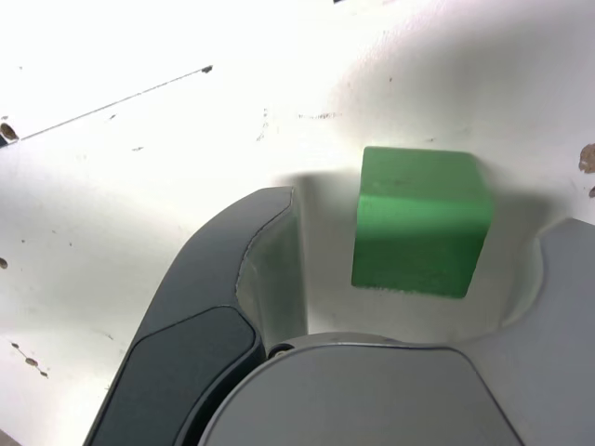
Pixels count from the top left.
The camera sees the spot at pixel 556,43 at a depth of 4.5 inches.
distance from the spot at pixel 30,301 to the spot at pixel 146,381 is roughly 9.8 inches
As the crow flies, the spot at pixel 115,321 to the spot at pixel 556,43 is 10.7 inches.
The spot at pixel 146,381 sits 2.5 inches from the camera.
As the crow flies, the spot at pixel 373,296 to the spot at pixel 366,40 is 4.7 inches.
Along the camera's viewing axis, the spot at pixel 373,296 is 7.4 inches out.
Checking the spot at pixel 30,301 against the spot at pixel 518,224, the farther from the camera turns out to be the spot at pixel 30,301.
